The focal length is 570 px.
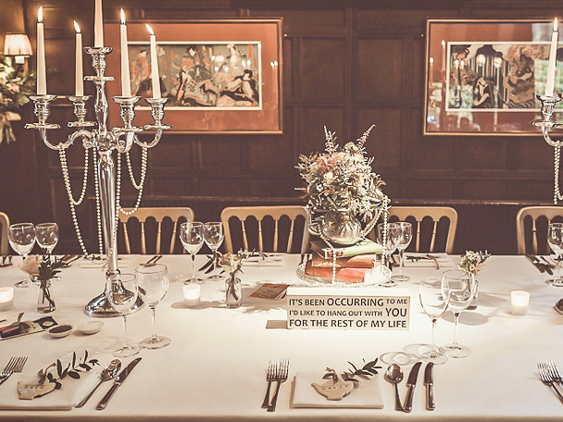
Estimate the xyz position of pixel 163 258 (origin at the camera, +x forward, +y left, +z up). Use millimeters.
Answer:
(2997, 592, -240)

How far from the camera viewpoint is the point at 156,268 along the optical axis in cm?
191

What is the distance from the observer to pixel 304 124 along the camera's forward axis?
4.72 meters

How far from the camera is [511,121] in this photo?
175 inches

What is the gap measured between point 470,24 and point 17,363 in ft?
12.8

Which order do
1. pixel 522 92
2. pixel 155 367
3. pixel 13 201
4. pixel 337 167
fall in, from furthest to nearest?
1. pixel 13 201
2. pixel 522 92
3. pixel 337 167
4. pixel 155 367

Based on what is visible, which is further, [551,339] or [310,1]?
[310,1]

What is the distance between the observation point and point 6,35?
4729 mm

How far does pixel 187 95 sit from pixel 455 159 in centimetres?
226

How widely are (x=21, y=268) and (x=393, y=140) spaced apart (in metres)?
3.03

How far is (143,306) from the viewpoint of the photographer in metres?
2.31

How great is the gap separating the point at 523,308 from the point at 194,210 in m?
3.34

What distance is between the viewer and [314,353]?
185cm

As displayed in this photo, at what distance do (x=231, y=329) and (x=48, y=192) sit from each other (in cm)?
362

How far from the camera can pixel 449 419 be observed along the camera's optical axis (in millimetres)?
1459

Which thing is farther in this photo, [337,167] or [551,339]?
[337,167]

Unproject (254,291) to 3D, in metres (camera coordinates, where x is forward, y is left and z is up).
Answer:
(2.43, 0.11, -0.34)

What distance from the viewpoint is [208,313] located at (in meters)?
2.23

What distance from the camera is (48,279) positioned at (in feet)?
7.60

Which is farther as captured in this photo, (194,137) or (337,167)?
(194,137)

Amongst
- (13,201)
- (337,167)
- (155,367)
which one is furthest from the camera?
(13,201)

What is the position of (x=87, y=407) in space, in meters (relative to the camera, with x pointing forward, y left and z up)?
(1.61, 0.51, -0.52)

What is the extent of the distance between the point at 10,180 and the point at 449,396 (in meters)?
4.59
